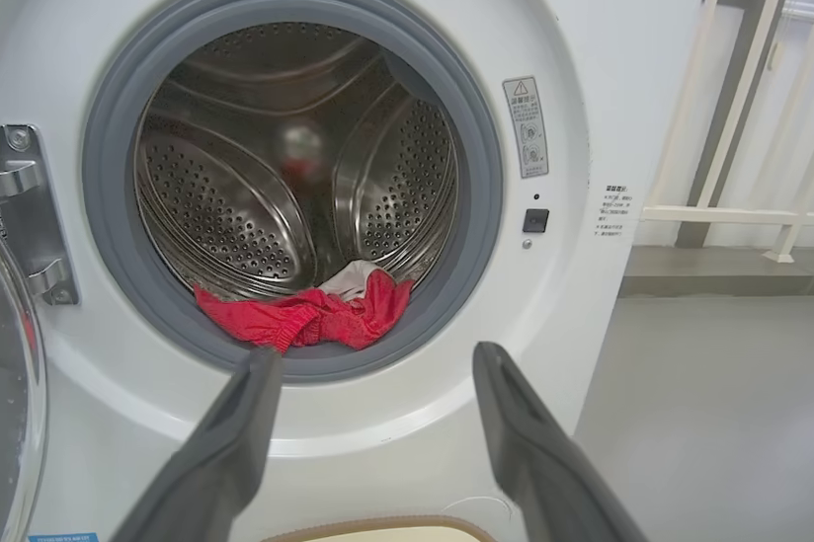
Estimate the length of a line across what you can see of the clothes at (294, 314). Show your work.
Actual span ≈ 19.5 cm
Edge pixels: (215, 322), (408, 304)
Apparent span = √((408 - 215)² + (322 - 304)²) = 194 px
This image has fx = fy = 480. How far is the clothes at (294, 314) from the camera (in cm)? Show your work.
Depth = focal length · actual span / apparent span = 480 · 19.5 / 194 = 48.2 cm
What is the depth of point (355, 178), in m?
0.743
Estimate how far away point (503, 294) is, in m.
0.472
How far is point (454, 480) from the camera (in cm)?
55.4
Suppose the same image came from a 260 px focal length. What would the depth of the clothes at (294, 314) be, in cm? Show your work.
Depth = focal length · actual span / apparent span = 260 · 19.5 / 194 = 26.1 cm
